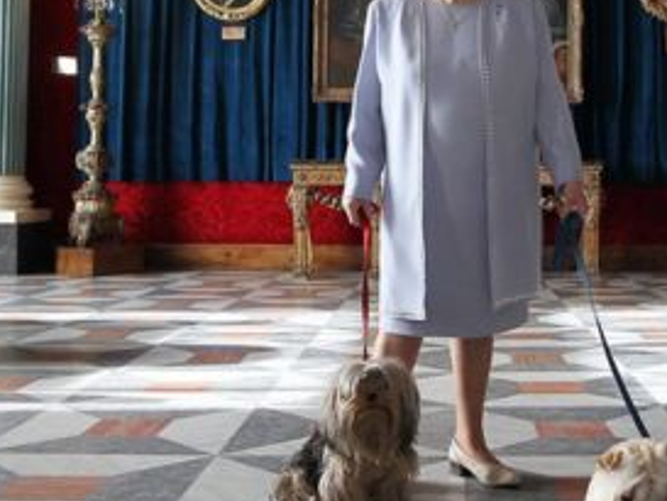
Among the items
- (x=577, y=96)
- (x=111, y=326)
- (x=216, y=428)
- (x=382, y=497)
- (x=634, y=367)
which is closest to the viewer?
(x=382, y=497)

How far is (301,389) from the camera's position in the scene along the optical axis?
3277 mm

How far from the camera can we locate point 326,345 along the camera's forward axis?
4.25 meters

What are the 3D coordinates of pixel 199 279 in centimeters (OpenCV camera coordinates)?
(-110, 25, 781)

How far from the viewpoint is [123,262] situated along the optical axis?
27.8 ft

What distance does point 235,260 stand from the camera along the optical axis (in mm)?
8917

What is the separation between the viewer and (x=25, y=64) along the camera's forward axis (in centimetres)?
861

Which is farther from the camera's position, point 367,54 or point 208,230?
point 208,230

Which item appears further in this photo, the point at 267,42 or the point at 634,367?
the point at 267,42

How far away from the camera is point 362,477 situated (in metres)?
1.80

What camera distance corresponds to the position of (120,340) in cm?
451

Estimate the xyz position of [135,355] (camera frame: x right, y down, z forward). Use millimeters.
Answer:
(-840, 455, 4082)

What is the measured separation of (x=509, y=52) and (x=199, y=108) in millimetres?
7159

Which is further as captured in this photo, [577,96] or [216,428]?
[577,96]

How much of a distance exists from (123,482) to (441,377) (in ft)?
5.13

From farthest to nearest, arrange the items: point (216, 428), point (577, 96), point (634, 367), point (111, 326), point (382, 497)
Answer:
1. point (577, 96)
2. point (111, 326)
3. point (634, 367)
4. point (216, 428)
5. point (382, 497)

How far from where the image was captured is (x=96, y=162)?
26.9 ft

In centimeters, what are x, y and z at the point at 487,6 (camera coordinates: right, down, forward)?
(34, -54, 197)

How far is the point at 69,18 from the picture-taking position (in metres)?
9.10

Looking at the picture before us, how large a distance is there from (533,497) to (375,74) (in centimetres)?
101

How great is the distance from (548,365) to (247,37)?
5.94m

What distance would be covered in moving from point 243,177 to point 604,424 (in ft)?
21.2

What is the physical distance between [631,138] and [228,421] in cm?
650
